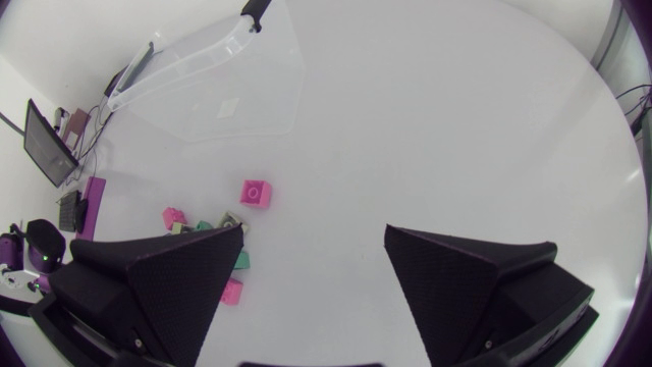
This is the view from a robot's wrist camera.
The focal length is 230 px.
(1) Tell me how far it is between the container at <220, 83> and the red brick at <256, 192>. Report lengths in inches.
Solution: 5in
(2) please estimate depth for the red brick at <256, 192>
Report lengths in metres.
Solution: 0.28m
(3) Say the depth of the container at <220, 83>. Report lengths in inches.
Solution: 8in
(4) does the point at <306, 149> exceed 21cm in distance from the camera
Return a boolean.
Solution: true
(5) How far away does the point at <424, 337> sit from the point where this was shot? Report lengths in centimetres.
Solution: 6cm
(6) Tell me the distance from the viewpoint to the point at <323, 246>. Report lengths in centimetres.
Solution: 25cm
